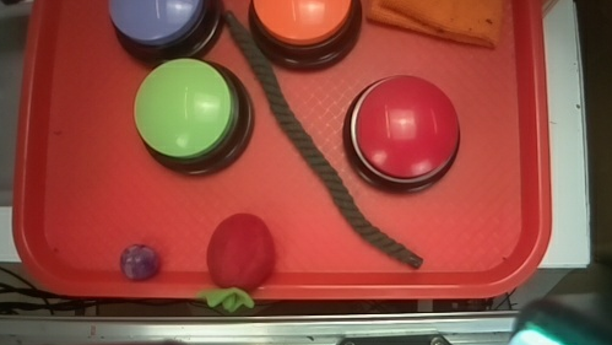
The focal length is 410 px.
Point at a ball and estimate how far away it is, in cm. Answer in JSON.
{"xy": [140, 263], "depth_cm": 28.1}
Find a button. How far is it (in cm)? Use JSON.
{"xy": [162, 0], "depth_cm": 28.6}
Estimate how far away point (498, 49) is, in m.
0.33
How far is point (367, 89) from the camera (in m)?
0.29
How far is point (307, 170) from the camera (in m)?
0.31
